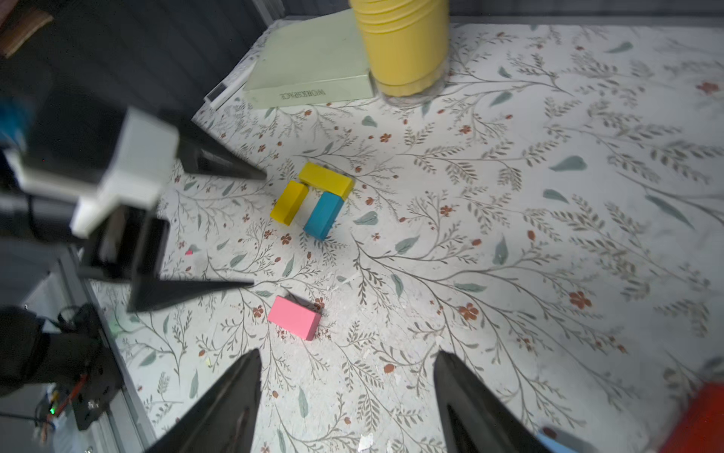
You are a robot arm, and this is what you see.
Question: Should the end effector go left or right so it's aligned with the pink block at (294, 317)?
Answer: left

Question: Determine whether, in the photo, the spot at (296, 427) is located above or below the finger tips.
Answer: below

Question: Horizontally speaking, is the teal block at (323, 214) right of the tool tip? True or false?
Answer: false

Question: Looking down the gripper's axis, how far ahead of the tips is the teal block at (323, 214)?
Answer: 9.6 inches

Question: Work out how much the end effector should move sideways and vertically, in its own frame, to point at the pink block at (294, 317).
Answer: left by 2.6 inches and down by 5.3 inches

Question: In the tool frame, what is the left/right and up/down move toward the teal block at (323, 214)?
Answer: left by 1.6 inches and down by 2.2 inches

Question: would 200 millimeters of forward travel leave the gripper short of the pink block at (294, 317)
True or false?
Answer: false

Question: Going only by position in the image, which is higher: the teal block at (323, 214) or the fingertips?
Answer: the teal block at (323, 214)

